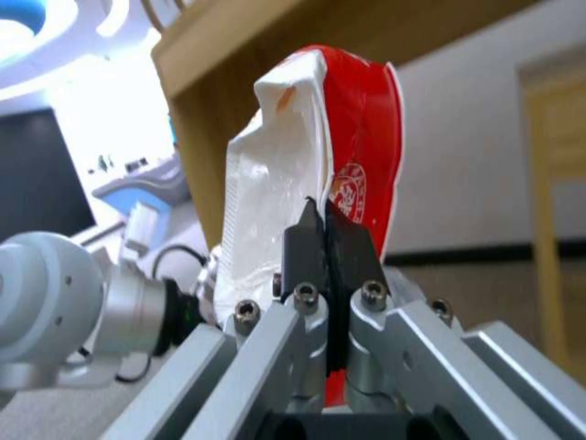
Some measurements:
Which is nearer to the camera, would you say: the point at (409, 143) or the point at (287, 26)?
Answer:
point at (287, 26)
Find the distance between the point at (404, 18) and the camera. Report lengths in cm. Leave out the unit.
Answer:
58.0
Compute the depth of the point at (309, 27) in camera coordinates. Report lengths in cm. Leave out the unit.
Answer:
58.5
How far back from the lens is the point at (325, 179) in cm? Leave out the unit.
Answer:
14.1
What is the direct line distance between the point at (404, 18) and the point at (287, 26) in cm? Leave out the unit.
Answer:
23.1
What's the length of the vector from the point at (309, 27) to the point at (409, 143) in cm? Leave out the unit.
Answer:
59.3
